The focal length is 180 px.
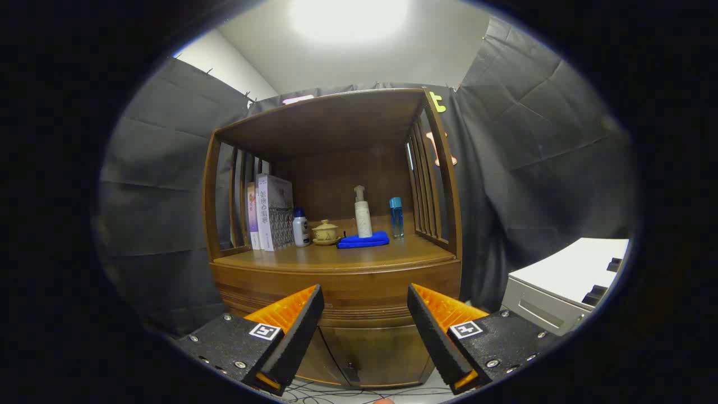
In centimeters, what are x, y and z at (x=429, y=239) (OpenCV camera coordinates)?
(17.2, 9.0, 45.6)

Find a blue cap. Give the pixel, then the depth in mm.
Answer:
[299, 212], 550 mm

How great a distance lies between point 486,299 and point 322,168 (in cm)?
133.1

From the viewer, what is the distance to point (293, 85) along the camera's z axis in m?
2.037

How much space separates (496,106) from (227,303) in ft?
5.432

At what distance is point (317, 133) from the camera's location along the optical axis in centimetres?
49.0

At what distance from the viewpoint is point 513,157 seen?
0.761 meters

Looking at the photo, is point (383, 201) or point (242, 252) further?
point (383, 201)

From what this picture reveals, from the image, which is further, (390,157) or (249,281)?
(390,157)

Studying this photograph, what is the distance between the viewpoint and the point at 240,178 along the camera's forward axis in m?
0.472

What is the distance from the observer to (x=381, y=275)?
28.3cm

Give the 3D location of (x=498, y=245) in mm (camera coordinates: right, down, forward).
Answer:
(817, 251, 879)

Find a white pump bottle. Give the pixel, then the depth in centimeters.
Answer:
(362,213), 57.2 centimeters

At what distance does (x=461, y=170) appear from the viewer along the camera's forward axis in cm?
111.8

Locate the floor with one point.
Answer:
(336,393)

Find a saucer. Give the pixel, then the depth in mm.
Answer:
(326, 242), 529 mm

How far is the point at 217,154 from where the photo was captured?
35.1 cm

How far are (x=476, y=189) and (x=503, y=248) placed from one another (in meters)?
0.460

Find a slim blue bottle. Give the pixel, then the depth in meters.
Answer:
(396, 216), 0.556 meters

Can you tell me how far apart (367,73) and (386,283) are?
2730 mm

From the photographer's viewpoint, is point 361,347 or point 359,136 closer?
point 361,347

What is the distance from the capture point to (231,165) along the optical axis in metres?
0.434

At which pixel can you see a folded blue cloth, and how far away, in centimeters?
[363,240], 48.7 centimeters
